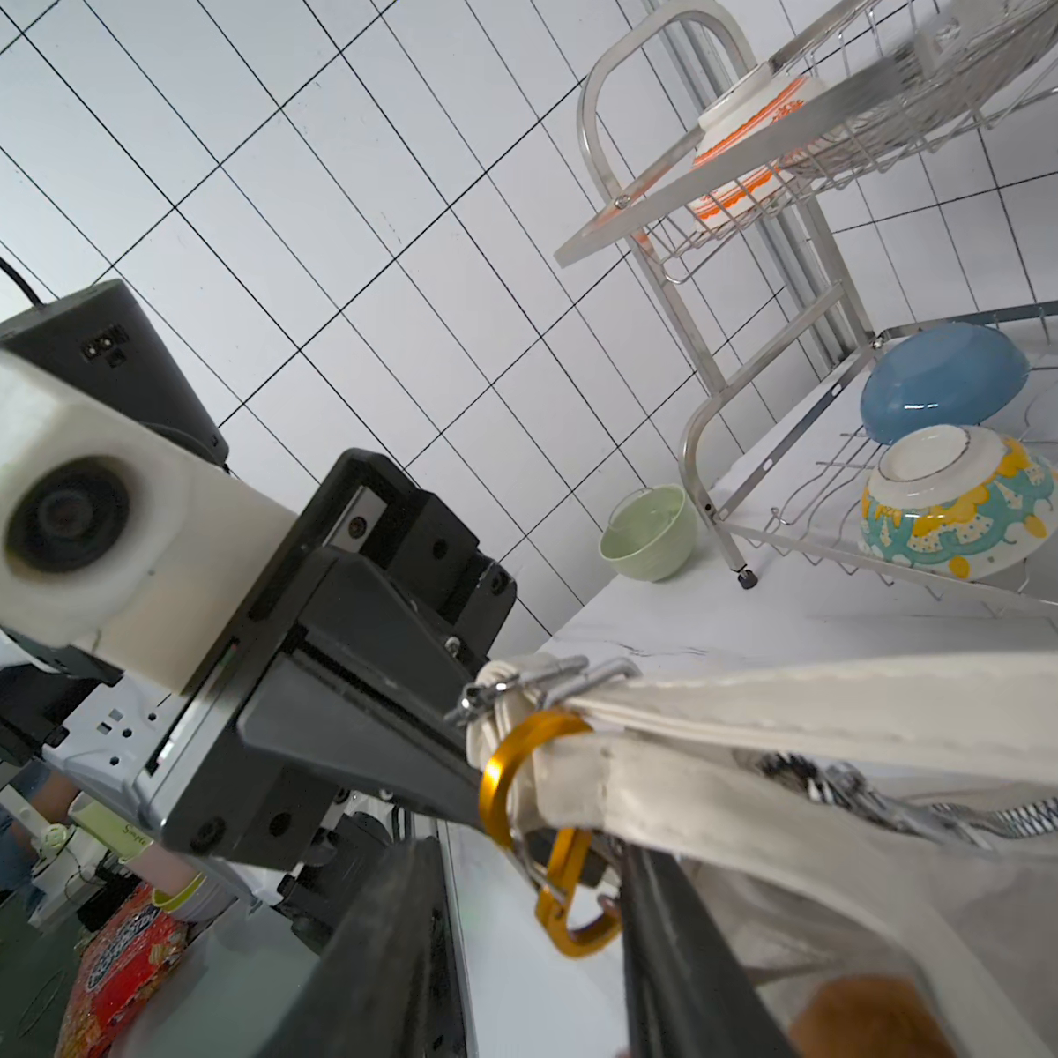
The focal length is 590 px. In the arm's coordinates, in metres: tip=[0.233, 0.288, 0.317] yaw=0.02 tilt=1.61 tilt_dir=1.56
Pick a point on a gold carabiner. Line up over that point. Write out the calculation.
Gold carabiner: at (569, 861)
Going straight down, the gripper lands at: (540, 879)
Gap right in the picture ≈ 0.003 m
Gap up in the picture ≈ 0.003 m
Picture right, in the arm's axes = (cos(yaw), sin(yaw)) = (cos(0.02), sin(0.02)) = (1.000, 0.020)
Picture up, in the arm's axes = (-sin(yaw), cos(yaw)) = (-0.020, 1.000)
Move = gap right × picture right + gap up × picture up = 0.003 × (1.000, 0.020) + 0.003 × (-0.020, 1.000) = (0.003, 0.003) m
Target = tip + move = (0.233, 0.288) + (0.003, 0.003) = (0.236, 0.291) m
Distance to move = √(0.003² + 0.003²) = 0.004 m
Lined up to begin with (within 0.02 m)? 0.004 < 0.02, so yes
